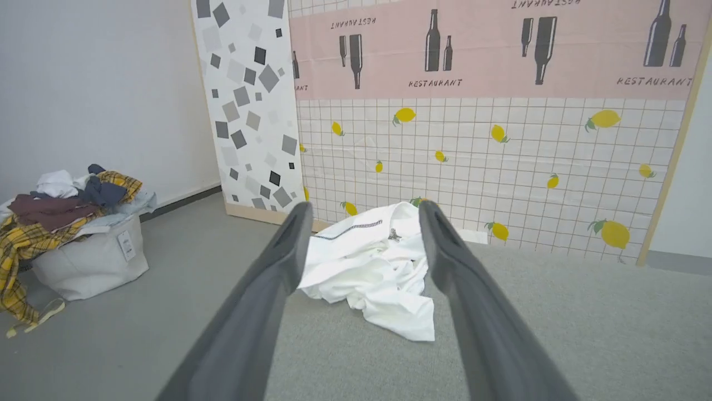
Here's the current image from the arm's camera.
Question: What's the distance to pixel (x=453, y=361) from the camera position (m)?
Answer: 0.295 m

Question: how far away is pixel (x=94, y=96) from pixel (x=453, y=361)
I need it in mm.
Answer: 1800 mm

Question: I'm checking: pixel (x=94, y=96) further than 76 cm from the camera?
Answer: yes

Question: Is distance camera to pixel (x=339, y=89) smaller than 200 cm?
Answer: yes

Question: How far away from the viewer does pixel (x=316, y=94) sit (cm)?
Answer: 109.5 cm

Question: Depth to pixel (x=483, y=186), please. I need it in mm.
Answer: 956 mm

